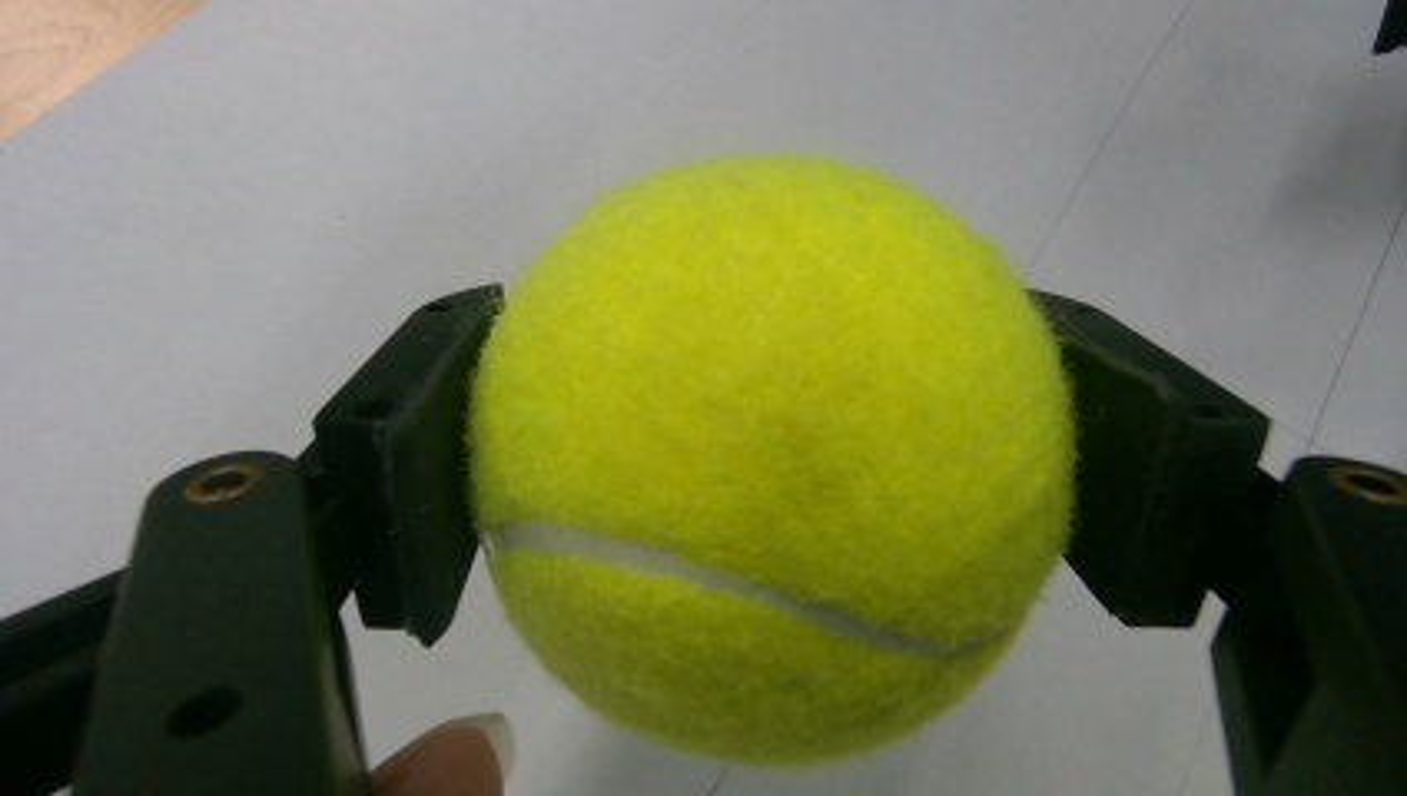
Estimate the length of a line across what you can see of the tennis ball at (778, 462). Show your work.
Real size ≈ 6.6 cm
Edge pixels: (472, 462), (1070, 462)
Size in pixels = 1070 - 472 = 598 px
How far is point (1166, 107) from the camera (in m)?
0.27
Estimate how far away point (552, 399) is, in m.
0.07
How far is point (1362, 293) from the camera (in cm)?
23.2
